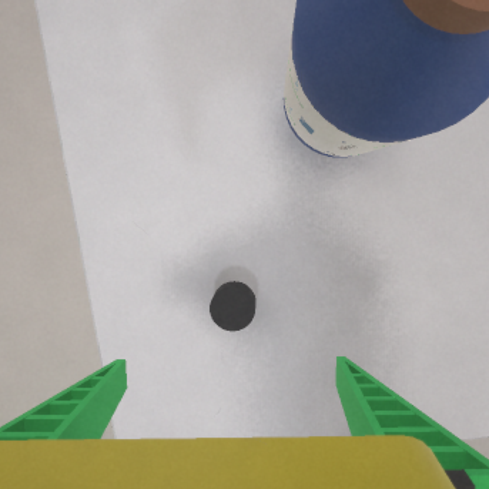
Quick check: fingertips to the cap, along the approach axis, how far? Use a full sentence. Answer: The forward offset of the cap from the gripper's fingertips along the approach axis is 0.103m.
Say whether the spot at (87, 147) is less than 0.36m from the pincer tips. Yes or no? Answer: Yes.
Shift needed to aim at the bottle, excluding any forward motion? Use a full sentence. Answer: The lateral and vertical move bringing the gripper in line with the bottle is 0.041m right and 0.090m up.
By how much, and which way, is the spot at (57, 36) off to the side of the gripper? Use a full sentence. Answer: The side offset from the fingertips to the spot at (57, 36) works out to 0.097m left.
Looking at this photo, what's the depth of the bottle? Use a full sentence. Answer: The bottle lies at roughly 0.117m from the camera.
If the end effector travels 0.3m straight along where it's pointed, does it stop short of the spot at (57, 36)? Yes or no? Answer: No.
